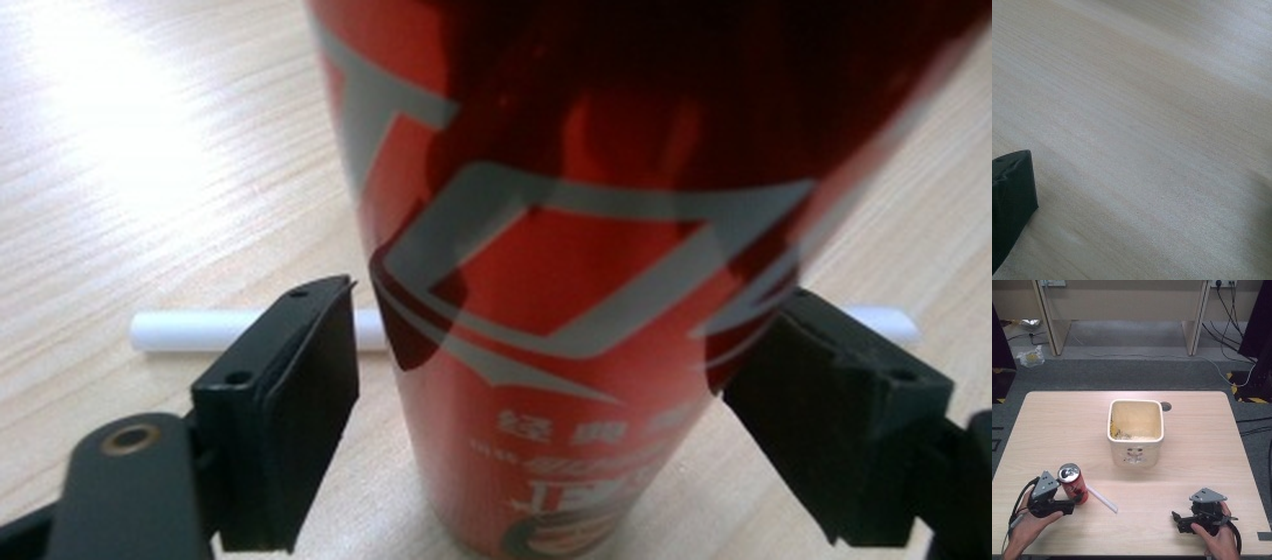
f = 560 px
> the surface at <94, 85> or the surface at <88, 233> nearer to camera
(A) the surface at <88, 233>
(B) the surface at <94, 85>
(A)
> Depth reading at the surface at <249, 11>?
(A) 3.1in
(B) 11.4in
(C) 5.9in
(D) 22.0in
(B)
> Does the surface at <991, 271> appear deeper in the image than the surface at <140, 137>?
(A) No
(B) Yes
(A)
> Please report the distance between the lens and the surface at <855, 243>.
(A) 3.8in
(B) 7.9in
(B)
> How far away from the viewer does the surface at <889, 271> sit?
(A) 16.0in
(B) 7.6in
(B)
